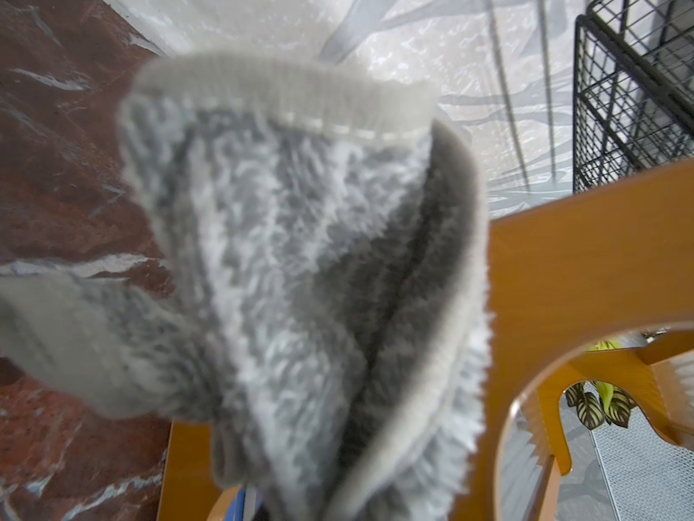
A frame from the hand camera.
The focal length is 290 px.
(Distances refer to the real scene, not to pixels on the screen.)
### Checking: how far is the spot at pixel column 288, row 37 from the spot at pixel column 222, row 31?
6 centimetres

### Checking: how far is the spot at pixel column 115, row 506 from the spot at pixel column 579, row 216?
23 centimetres

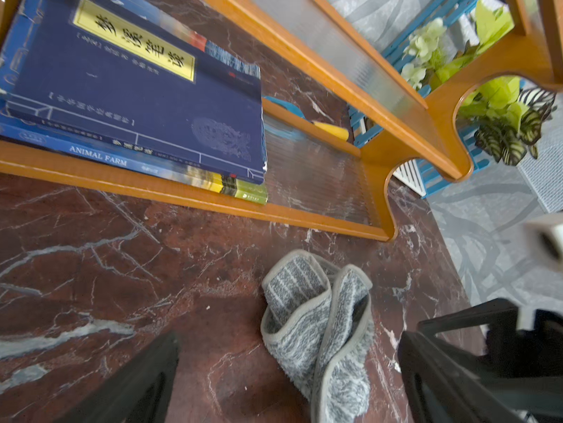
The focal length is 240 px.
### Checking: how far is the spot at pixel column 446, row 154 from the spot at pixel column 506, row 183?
44 centimetres

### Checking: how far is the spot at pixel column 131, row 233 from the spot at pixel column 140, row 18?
19 centimetres

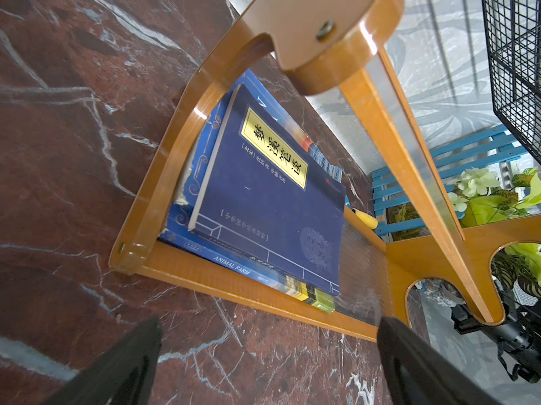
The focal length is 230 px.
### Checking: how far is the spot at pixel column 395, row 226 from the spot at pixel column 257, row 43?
53 centimetres

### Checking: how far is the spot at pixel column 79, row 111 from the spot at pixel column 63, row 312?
12 centimetres

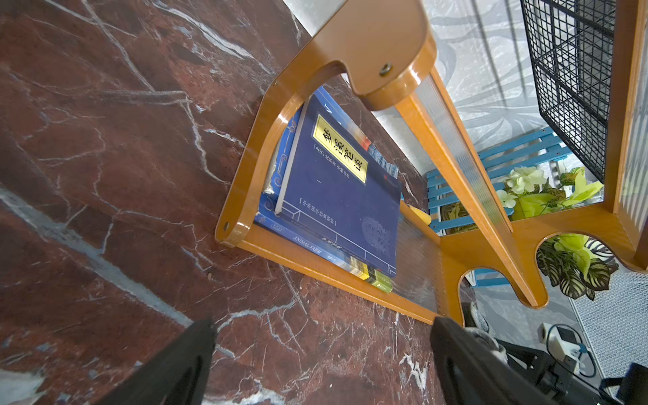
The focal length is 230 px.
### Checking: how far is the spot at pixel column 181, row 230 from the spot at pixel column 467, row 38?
54 centimetres

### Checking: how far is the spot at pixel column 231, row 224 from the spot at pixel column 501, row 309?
89 centimetres

